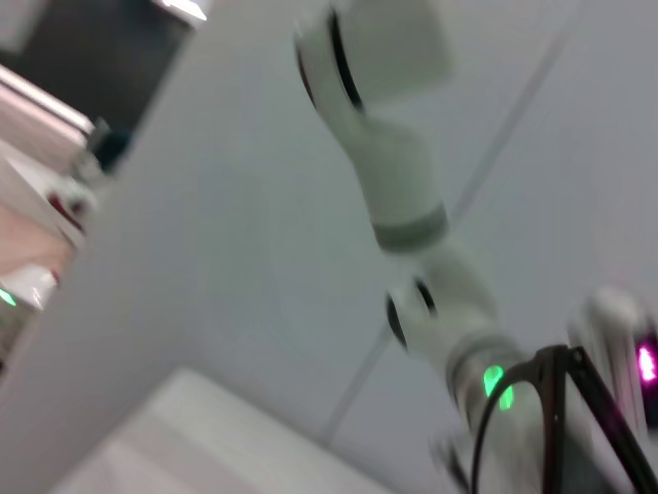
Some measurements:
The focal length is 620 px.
> Compute the depth of pixel (315,403) in camera coordinates. Measure in m. Reply in plain English.
Pixel (315,403) sits 0.77 meters from the camera.
> What's the z-distance of pixel (492,57) from the camera? Measure in m. Reply in plain English.
From where the picture was taken, pixel (492,57) is about 0.73 meters away.
> Please determine how far apart pixel (492,57) and pixel (534,247) are. Measure in m. Reply in plain English.
Taking depth into account, pixel (492,57) and pixel (534,247) are 0.23 meters apart.
